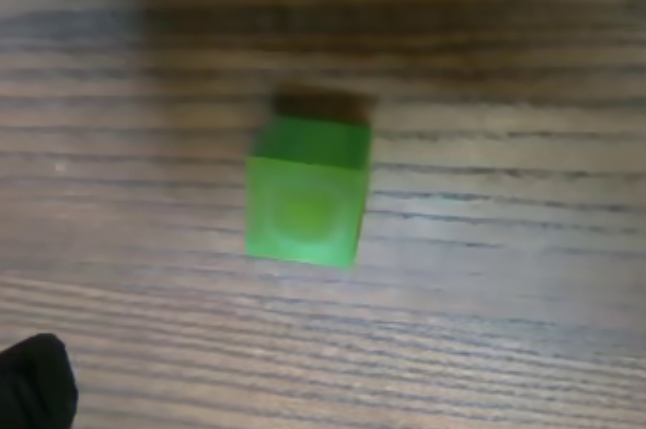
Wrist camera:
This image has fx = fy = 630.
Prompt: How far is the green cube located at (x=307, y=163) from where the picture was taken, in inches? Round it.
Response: Approximately 5 inches.

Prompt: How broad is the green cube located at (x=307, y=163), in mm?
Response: My estimate is 25 millimeters.

